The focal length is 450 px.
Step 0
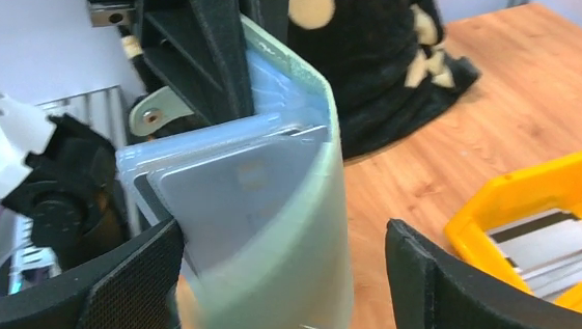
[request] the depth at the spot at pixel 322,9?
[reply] approximately 43.7 cm
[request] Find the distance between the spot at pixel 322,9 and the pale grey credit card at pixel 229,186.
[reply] approximately 34.0 cm
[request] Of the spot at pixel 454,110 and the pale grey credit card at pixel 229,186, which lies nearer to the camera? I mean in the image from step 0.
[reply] the pale grey credit card at pixel 229,186
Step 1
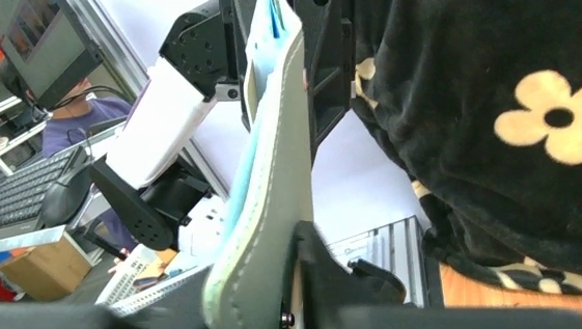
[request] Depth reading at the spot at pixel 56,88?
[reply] approximately 72.2 cm
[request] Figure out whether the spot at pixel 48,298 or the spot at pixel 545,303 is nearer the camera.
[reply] the spot at pixel 545,303
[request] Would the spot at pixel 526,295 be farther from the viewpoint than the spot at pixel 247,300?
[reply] yep
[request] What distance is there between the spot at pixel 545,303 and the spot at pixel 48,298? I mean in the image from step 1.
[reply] approximately 439.5 cm
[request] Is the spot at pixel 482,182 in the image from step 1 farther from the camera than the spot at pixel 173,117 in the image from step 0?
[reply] yep
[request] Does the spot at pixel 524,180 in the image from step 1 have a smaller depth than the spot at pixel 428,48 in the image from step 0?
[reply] yep
